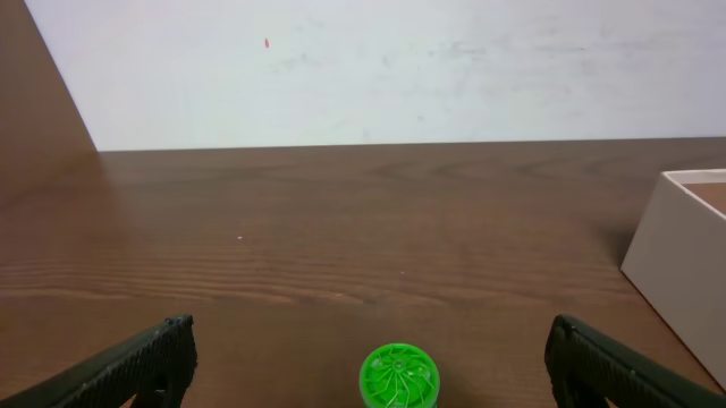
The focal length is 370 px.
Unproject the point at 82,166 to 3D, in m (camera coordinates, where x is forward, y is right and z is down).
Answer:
(0.605, -0.470, -0.065)

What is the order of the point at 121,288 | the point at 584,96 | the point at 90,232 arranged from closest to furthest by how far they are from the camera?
1. the point at 121,288
2. the point at 90,232
3. the point at 584,96

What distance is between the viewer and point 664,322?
0.29 meters

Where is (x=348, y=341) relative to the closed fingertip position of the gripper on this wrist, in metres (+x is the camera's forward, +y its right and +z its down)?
(0.194, -0.012, 0.074)

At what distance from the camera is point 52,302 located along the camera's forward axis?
343 mm

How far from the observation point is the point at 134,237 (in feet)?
1.40

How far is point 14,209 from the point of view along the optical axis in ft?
1.63

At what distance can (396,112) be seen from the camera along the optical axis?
577 mm

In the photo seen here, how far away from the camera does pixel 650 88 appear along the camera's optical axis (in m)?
0.53

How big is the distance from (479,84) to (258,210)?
366mm

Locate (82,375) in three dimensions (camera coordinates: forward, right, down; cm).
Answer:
(6.5, -5.1, 3.1)

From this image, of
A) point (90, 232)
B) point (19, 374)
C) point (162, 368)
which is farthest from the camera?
point (90, 232)

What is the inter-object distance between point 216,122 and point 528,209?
0.49 metres

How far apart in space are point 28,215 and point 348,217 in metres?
0.43

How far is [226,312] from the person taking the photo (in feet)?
1.06

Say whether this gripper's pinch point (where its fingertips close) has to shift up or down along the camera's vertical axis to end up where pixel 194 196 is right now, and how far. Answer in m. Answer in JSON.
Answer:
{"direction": "up", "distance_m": 0.045}

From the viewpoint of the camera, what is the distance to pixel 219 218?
1.473 feet

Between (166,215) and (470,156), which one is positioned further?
(470,156)

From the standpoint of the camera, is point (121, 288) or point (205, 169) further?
point (205, 169)

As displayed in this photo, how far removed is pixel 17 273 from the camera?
0.38 meters

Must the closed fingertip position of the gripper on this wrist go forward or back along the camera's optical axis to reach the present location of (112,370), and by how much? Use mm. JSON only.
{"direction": "back", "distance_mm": 26}

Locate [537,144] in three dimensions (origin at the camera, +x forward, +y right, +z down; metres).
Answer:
(0.580, 0.271, -0.096)

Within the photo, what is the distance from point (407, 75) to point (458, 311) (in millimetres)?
368

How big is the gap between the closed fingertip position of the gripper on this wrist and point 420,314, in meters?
0.23

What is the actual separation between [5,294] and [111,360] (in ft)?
1.37

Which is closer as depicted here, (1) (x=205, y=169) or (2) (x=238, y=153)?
(1) (x=205, y=169)

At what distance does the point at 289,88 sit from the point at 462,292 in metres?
0.41
